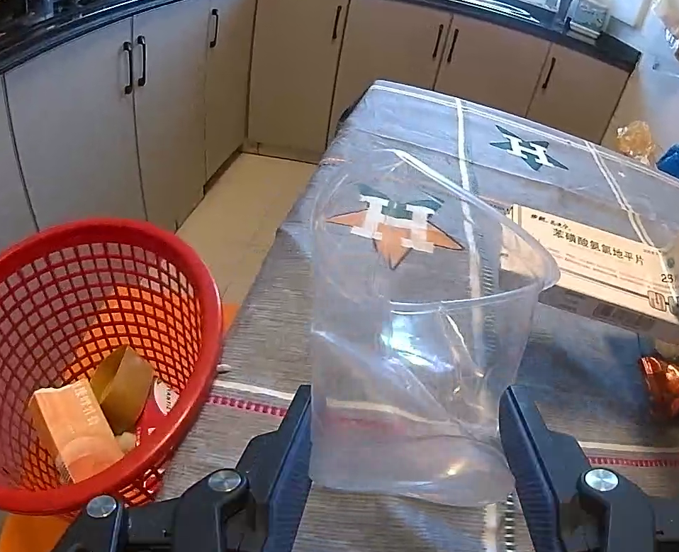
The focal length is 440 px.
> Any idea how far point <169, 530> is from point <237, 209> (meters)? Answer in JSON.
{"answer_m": 1.526}
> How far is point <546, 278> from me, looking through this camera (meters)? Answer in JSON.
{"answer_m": 0.168}
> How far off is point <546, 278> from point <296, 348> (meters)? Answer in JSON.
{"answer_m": 0.130}
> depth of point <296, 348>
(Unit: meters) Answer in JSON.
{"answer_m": 0.228}
